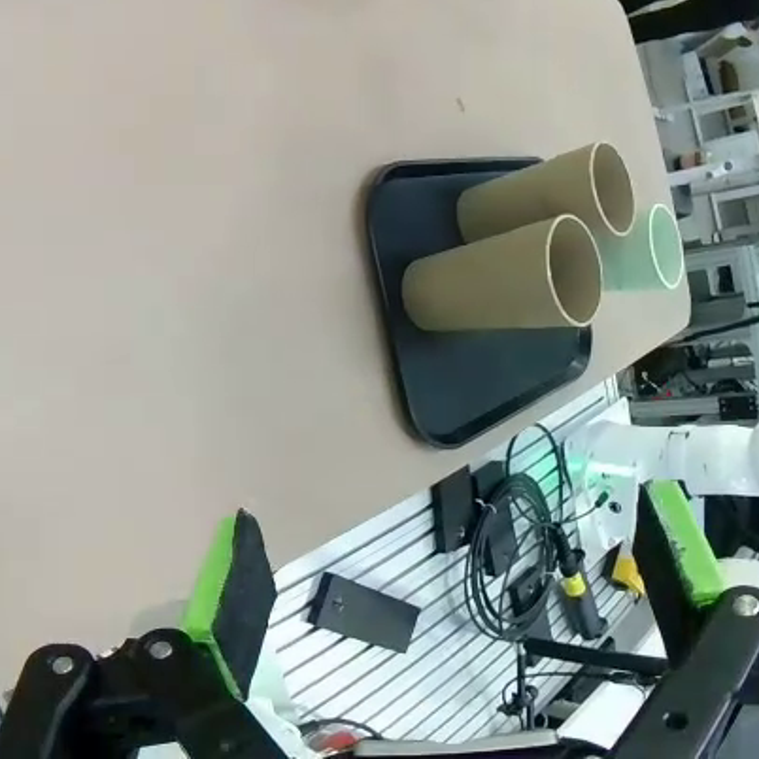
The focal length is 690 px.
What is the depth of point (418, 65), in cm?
65.9
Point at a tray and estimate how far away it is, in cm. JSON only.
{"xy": [463, 380], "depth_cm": 65.3}
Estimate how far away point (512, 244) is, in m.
0.51
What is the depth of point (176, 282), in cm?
44.9
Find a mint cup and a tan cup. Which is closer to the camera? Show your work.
Mint cup: pixel (642, 259), depth ≈ 64.4 cm
Tan cup: pixel (529, 276), depth ≈ 49.6 cm
Comparison: 49.6 < 64.4
Closer: tan cup
